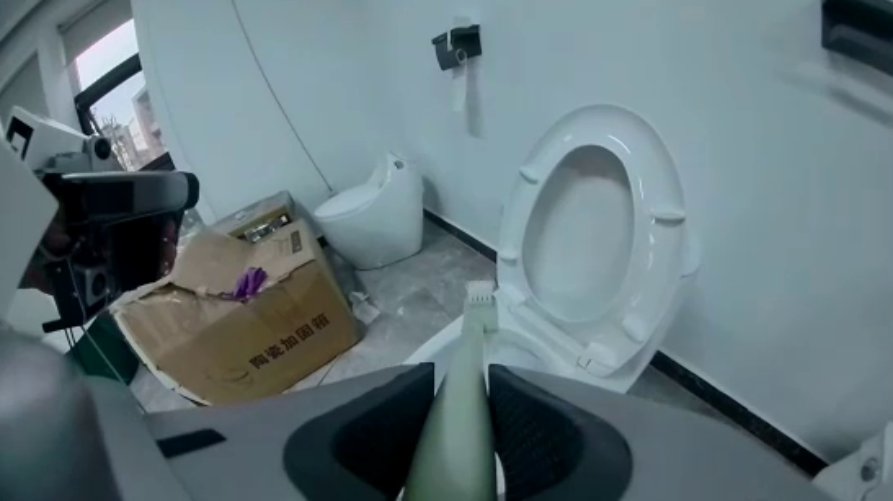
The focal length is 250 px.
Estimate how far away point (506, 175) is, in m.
1.004
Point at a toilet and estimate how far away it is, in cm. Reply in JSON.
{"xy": [374, 222], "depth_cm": 131.5}
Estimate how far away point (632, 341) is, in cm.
35.2
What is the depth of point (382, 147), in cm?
181.7
